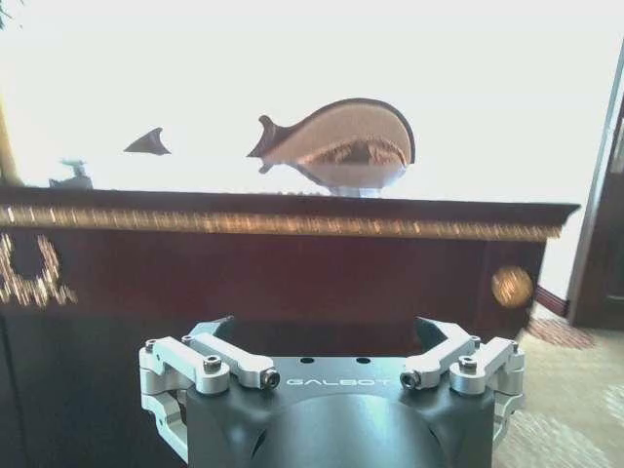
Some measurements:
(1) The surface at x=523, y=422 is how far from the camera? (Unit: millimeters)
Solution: 1204 mm
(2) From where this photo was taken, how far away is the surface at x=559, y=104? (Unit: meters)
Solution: 1.976 m
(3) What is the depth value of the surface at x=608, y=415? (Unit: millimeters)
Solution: 1247 mm
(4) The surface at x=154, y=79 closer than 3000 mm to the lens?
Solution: yes
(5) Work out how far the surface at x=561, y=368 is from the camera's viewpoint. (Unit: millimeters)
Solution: 1505 mm
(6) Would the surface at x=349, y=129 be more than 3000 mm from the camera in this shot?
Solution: no
